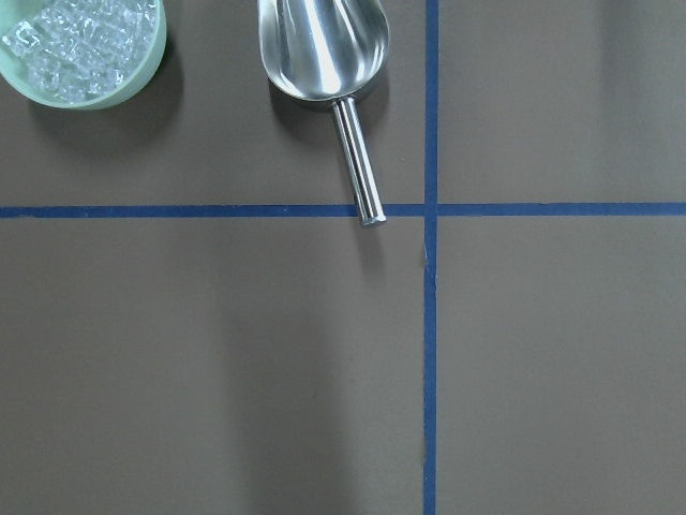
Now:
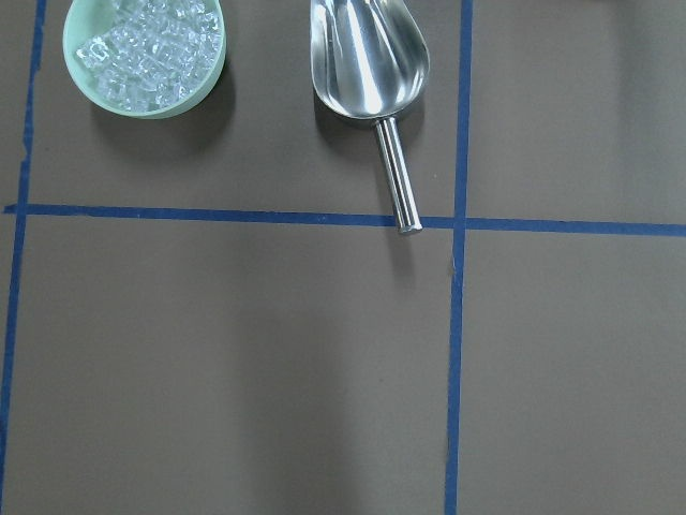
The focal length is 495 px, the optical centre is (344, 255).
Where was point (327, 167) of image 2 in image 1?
[286, 155]
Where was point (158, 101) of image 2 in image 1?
[93, 90]
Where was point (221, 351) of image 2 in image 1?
[182, 356]
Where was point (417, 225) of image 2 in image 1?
[380, 217]
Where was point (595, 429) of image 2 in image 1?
[580, 423]
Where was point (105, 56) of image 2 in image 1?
[35, 42]
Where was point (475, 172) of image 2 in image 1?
[446, 153]
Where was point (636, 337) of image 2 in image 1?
[622, 325]
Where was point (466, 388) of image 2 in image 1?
[443, 386]
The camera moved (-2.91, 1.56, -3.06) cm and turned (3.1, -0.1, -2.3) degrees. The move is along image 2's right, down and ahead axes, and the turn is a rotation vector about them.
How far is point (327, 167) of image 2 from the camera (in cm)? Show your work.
In image 1: (286, 155)
Lens distortion: small
With the camera's turn undone = (286, 155) rotated by (-3.1, 0.1, 2.3) degrees = (291, 180)
Disparity in x = 291 - 327 = -36 px
Pixels from centre = 291 - 344 = -53 px
Depth = (focal length * move right - pixels from centre * move ahead) / disparity = (495 * (-2.91) - (-53) * (-3.06)) / (-36) = (-1440.45 - 162.18) / (-36) = -1602.63 / (-36) = 44.5 cm
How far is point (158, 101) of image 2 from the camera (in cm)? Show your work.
In image 1: (93, 90)
Lens distortion: small
With the camera's turn undone = (93, 90) rotated by (-3.1, 0.1, 2.3) degrees = (104, 110)
Disparity in x = 104 - 158 = -54 px
Pixels from centre = 104 - 344 = -240 px
Depth = (focal length * move right - pixels from centre * move ahead) / disparity = (495 * (-2.91) - (-240) * (-3.06)) / (-54) = (-1440.45 - 734.4) / (-54) = -2174.85 / (-54) = 40.3 cm
